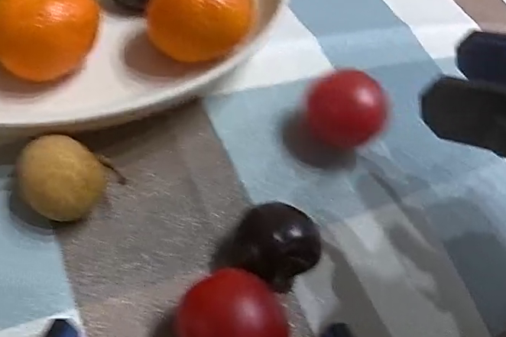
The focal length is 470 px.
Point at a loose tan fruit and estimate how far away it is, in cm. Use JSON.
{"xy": [61, 177], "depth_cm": 12.8}
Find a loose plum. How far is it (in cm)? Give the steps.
Position in the image: (277, 246)
Opposite edges: (240, 221), (314, 265)
Apparent size = sqrt((314 - 240)**2 + (265 - 221)**2) = 86 px
Actual size ~ 2.5 cm
Depth = focal length * actual size / apparent size = 470 * 2.5 / 86 = 13.7 cm
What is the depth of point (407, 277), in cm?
15.2
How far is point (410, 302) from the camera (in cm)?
14.8
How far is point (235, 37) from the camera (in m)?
0.16
